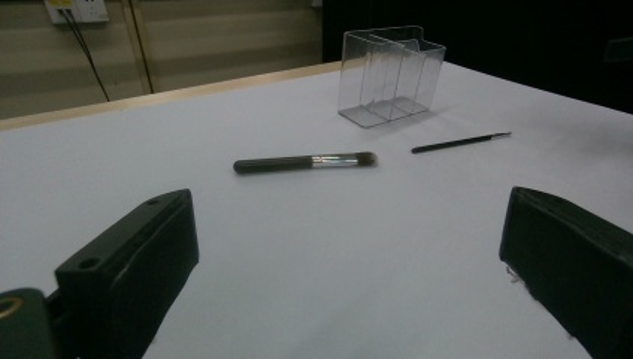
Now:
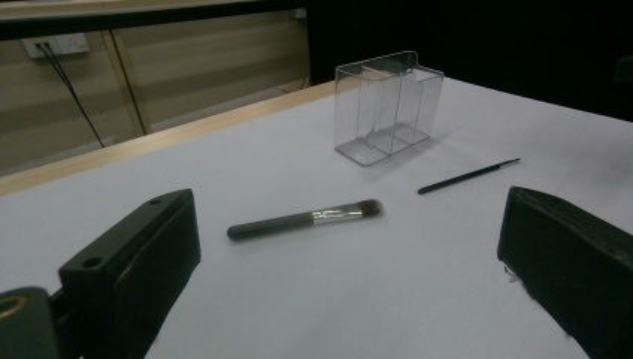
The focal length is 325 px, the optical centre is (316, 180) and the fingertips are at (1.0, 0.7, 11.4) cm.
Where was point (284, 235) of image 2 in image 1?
[284, 173]
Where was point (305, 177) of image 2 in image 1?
[308, 131]
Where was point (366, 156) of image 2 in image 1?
[367, 120]
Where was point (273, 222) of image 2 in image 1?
[276, 161]
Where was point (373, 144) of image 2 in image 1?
[375, 111]
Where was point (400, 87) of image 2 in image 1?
[404, 59]
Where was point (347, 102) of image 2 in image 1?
[352, 69]
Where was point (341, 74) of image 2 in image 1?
[349, 38]
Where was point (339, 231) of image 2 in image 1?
[336, 175]
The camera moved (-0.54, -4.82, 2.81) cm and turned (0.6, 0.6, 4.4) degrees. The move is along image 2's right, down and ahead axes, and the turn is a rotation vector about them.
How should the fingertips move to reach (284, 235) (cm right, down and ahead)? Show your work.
In image 1: (284, 173)
Lens distortion: small
With the camera's turn undone = (284, 173) rotated by (-0.6, -0.6, -4.4) degrees = (280, 179)
Shift in y = 179 − 235 = -56 px
Pixels from centre = 179 − 180 = -1 px
Depth = (focal length × move down − pixels from centre × move ahead) ÷ shift = (325 × (-4.82) − (-1) × 2.81) ÷ (-56) = (-1566.5 − (-2.81)) ÷ (-56) = -1563.69 ÷ (-56) = 27.9 cm
Right of the camera = (x − centre x) × depth ÷ focal length = (284 − 316) × 27.9 ÷ 325 = -2.7 cm
Down from the camera = (y − centre y) × depth ÷ focal length = (235 − 180) × 27.9 ÷ 325 = 4.7 cm
From the fingertips = (right, down, depth) − fingertips = (-2.7, 4.7, 27.9) − (1.0, 0.7, 11.4) = (-3.7, 4.0, 16.5) cm
Is that point where the fingertips would close? no
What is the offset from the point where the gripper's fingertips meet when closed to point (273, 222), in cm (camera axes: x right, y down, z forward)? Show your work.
In image 1: (276, 161)
Lens distortion: small
With the camera's turn undone = (276, 161) rotated by (-0.6, -0.6, -4.4) degrees = (271, 168)
Shift in y = 168 − 222 = -54 px
Pixels from centre = 168 − 180 = -12 px
Depth = (focal length × move down − pixels from centre × move ahead) ÷ shift = (325 × (-4.82) − (-12) × 2.81) ÷ (-54) = (-1566.5 − (-33.72)) ÷ (-54) = -1532.78 ÷ (-54) = 28.4 cm
Right of the camera = (x − centre x) × depth ÷ focal length = (273 − 316) × 28.4 ÷ 325 = -3.8 cm
Down from the camera = (y − centre y) × depth ÷ focal length = (222 − 180) × 28.4 ÷ 325 = 3.7 cm
From the fingertips = (right, down, depth) − fingertips = (-3.8, 3.7, 28.4) − (1.0, 0.7, 11.4) = (-4.8, 3.0, 17.0) cm
Is that point where the fingertips would close? no
